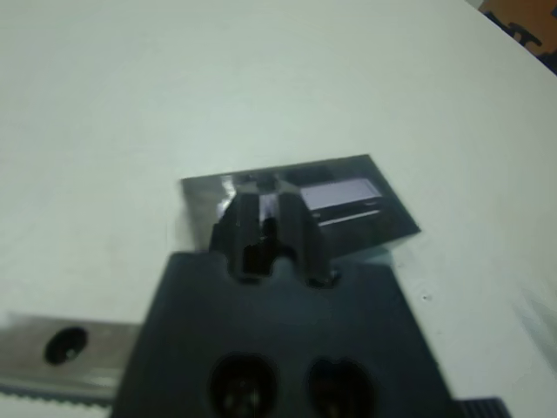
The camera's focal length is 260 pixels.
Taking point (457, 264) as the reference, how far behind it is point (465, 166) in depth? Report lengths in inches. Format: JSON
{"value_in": 2.3}
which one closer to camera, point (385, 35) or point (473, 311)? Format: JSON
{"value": "point (473, 311)"}
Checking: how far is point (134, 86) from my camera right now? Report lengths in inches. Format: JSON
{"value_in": 6.6}
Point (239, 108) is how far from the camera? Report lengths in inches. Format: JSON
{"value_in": 7.2}
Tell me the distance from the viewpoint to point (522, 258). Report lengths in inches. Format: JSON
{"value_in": 7.1}
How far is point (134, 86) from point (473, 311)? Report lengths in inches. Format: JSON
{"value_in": 9.9}
